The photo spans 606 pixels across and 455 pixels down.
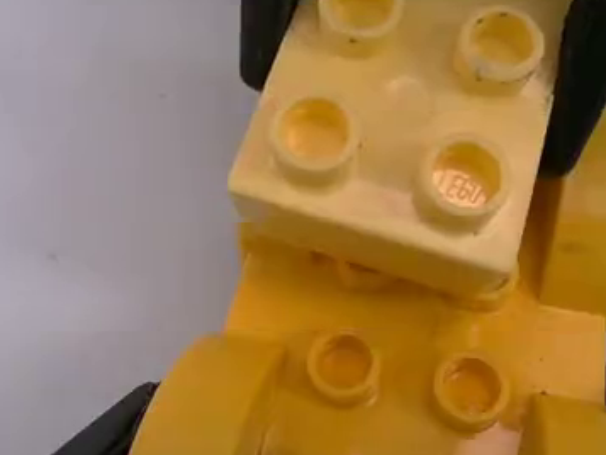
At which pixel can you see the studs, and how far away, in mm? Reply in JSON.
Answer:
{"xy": [364, 5], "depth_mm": 77}

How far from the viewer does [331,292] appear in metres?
0.092

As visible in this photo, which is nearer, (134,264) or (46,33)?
(134,264)

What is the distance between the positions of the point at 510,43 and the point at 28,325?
0.088 m

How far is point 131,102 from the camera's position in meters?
0.135

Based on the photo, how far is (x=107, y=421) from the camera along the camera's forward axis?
8.4cm

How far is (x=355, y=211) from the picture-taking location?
0.073m

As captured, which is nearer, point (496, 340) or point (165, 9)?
point (496, 340)

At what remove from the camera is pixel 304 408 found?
8.6 cm

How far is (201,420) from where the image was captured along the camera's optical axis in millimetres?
76

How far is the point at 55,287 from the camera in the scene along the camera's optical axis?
118 mm

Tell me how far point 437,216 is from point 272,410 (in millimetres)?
34

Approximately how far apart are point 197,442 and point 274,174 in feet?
0.098

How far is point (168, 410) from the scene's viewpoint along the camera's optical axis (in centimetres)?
7.7

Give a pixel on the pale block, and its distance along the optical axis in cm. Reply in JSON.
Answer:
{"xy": [391, 94], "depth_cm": 7.6}

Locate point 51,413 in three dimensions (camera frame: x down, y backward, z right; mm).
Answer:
(28, -108, -38)

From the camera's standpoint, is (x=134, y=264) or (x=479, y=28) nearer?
(x=479, y=28)

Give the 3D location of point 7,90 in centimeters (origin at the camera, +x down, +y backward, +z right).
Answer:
(-2.7, -13.6, -5.8)
